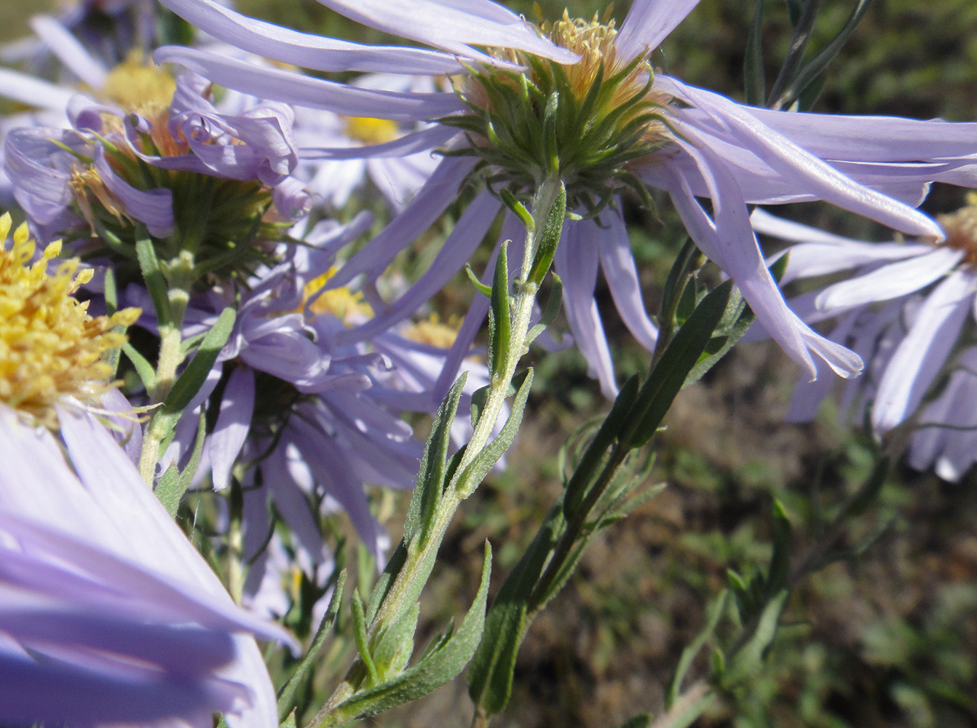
As far as I can tell, the green leaf at (x=511, y=622) is 7.7 cm from the camera.
As the crow flies, the aster flower at (x=297, y=399) to the green leaf at (x=511, y=622) is 3.2 cm.
In real life, the lavender ray petal at (x=309, y=87) is about 2.4 cm long.
